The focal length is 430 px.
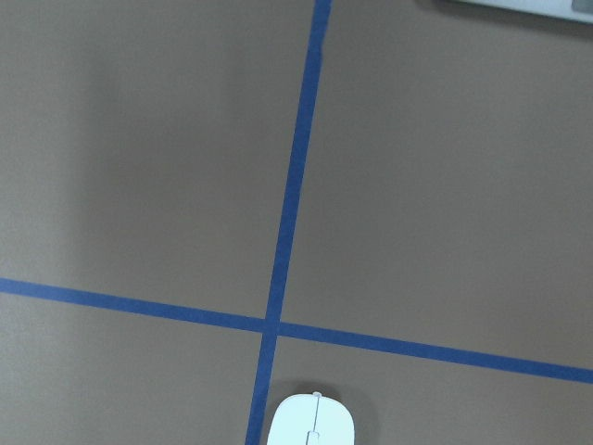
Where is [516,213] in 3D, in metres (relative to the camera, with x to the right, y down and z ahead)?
(0.142, -0.007, 0.276)

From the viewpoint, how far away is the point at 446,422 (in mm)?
299

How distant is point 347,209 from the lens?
0.278 meters

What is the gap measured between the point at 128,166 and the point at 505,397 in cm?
29.8

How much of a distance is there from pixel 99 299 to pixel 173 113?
0.443ft

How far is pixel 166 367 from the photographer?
0.972ft

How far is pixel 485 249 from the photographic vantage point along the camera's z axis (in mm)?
281

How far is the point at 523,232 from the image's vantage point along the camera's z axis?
0.278m

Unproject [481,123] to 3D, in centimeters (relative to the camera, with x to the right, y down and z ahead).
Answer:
(11.5, -6.3, 26.8)

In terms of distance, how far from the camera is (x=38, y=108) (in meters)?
0.272

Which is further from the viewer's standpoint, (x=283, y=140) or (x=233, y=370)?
(x=233, y=370)

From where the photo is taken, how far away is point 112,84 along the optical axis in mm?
268

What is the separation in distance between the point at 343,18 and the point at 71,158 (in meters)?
0.192

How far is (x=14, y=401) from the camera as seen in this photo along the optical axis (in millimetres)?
303

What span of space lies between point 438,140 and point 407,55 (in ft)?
0.182

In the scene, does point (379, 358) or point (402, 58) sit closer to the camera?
point (402, 58)

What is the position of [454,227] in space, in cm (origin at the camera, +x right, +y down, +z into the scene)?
(10.2, 0.2, 27.9)

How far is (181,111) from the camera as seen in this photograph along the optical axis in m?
0.270

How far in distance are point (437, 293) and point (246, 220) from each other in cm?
13.5

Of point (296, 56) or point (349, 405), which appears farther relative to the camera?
point (349, 405)

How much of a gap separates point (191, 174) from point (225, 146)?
2.9 cm
